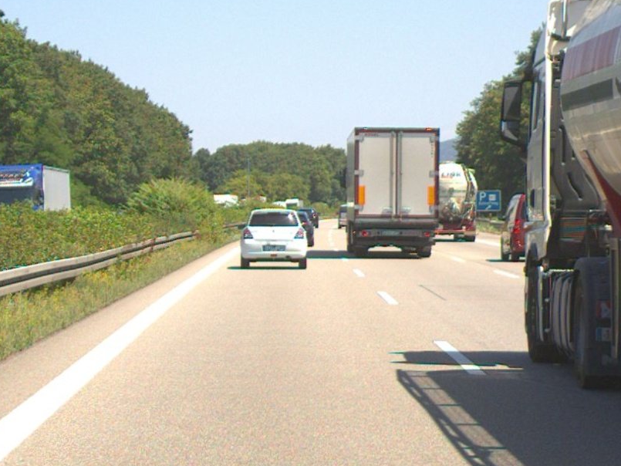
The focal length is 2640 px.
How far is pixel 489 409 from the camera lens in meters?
20.2

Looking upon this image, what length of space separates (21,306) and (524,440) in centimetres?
1370

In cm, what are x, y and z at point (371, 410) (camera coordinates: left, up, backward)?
(-46, -132, -1978)

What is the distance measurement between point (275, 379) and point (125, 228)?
26326 millimetres

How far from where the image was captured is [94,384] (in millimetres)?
22688

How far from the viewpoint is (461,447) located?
1689 centimetres

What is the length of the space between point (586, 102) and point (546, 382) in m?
2.66

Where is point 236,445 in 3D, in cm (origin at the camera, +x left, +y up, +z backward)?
(48, -135, -1697)

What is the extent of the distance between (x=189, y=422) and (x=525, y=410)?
2891 millimetres

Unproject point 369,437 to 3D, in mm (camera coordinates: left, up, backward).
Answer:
(-392, -1357, -17716)

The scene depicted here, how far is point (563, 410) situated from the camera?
20203 millimetres

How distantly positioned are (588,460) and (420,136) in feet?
210

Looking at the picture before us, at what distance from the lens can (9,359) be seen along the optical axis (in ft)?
81.4

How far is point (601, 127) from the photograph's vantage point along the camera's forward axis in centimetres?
2236

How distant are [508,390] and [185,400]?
123 inches

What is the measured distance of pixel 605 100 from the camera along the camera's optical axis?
2220 centimetres

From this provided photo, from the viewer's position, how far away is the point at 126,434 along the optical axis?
1764 cm

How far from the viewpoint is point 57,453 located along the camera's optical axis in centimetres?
1631
